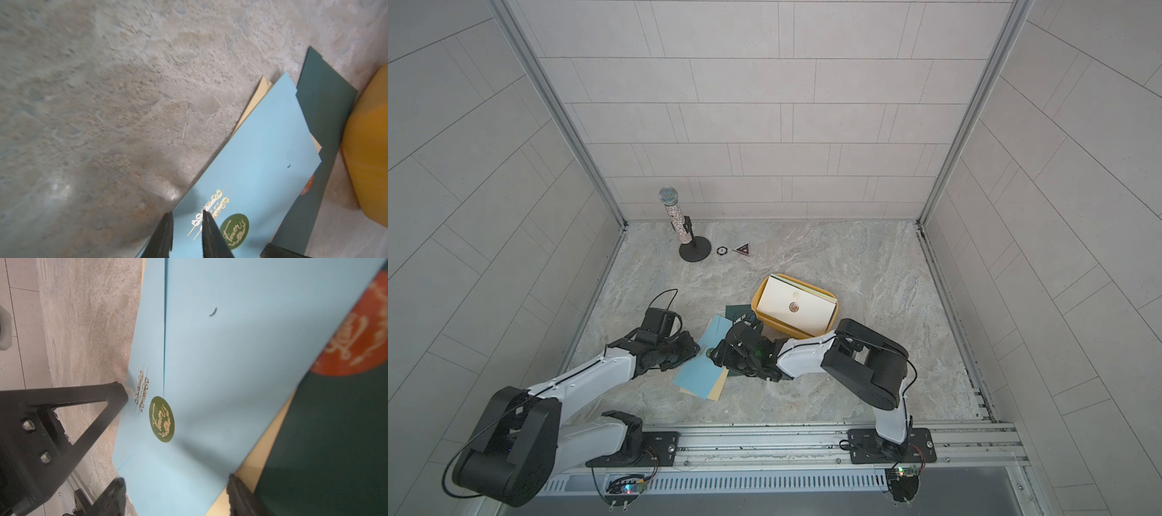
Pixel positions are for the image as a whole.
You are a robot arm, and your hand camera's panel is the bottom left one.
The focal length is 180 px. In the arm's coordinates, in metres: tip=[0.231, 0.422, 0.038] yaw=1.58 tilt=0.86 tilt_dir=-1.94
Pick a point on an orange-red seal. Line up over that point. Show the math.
Orange-red seal: pixel (364, 327)
Spot straight below the gripper: (204, 465)
Offset right in the image ≈ 0.058 m
Offset up in the image ≈ 0.072 m
Image right, in the arm's axes = (cos(yaw), sin(yaw)) = (cos(1.58), sin(1.58)) = (-0.009, 1.000)
Image up, in the arm's axes = (-sin(yaw), cos(yaw)) = (-1.000, -0.009)
Move = offset right * image right + offset up * image up = 0.058 * (-0.009, 1.000) + 0.072 * (-1.000, -0.009) = (-0.073, 0.057) m
New position = tip + move = (0.231, 0.422) + (-0.073, 0.057) = (0.158, 0.479) m
Distance to move = sqrt((-0.073)^2 + 0.057^2) = 0.093 m
Lined up before moving (within 0.02 m)? 0.093 >= 0.02, so no
